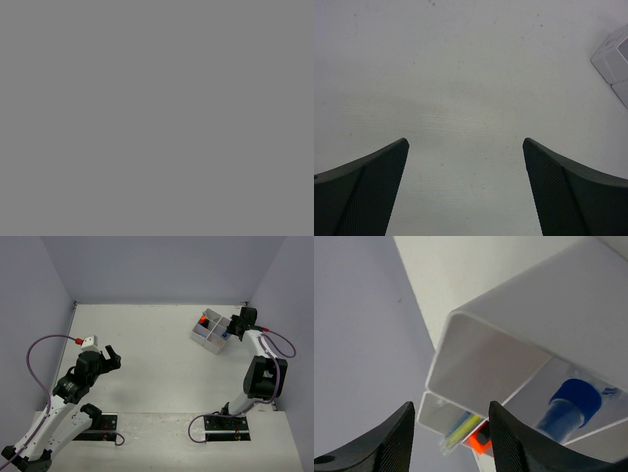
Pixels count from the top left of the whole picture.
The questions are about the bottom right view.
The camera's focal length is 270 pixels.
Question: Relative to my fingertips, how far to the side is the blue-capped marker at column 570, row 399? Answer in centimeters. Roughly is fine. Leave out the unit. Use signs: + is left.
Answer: -6

